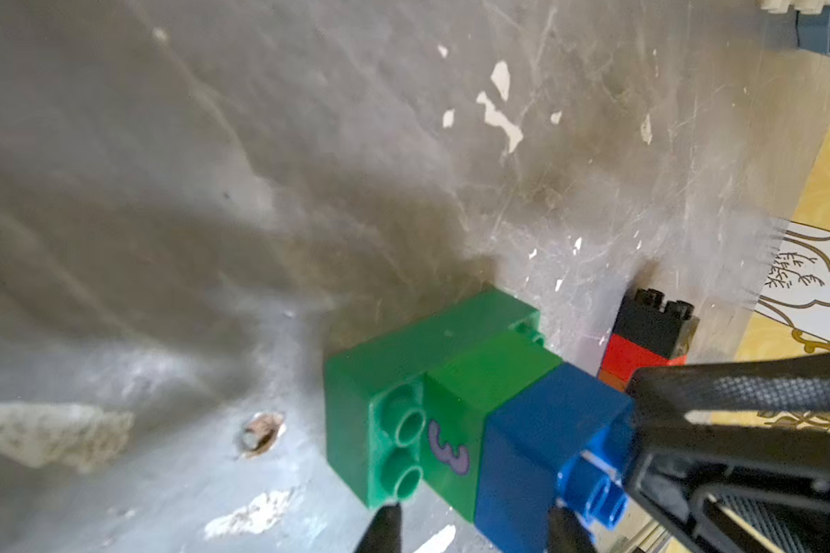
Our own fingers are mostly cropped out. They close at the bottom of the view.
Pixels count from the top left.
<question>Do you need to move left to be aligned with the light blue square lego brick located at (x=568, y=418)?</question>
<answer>No</answer>
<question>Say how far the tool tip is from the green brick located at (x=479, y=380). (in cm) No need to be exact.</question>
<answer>3 cm</answer>
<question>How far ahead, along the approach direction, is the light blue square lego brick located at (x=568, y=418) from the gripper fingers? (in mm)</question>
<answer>21 mm</answer>
